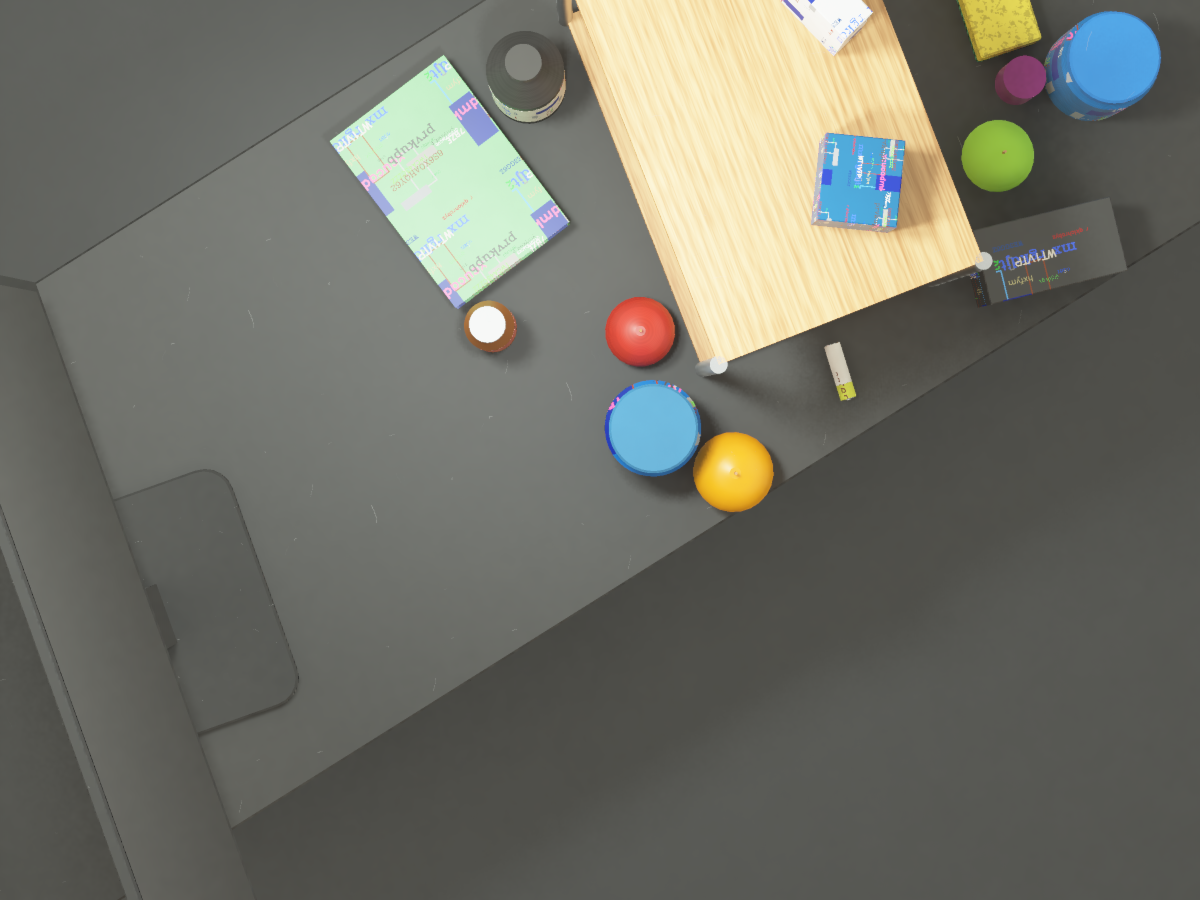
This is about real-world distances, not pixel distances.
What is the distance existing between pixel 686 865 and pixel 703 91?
1235mm

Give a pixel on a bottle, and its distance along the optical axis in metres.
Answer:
(526, 76), 1.943 metres

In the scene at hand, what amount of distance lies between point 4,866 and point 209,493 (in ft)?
1.244

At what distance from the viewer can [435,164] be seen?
206.2 cm

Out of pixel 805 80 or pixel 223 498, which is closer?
pixel 805 80

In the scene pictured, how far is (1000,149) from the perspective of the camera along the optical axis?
2.038 m

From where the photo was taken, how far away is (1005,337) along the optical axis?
6.887 ft

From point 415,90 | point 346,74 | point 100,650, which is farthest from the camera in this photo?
point 346,74

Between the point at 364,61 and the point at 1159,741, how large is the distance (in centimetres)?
122.0

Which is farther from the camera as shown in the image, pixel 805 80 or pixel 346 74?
pixel 346 74

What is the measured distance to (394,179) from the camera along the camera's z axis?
2.062m

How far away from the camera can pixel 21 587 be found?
5.329 ft

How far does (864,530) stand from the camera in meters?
2.777

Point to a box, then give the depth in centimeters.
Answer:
[1048,252], 202.5 centimeters

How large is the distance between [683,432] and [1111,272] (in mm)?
391

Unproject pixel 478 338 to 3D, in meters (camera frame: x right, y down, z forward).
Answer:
(-0.102, -0.093, 1.992)

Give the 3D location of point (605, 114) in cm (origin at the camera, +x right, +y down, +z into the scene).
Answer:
(0.5, -29.3, 208.0)

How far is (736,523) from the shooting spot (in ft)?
9.110

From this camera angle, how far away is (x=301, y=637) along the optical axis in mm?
2104
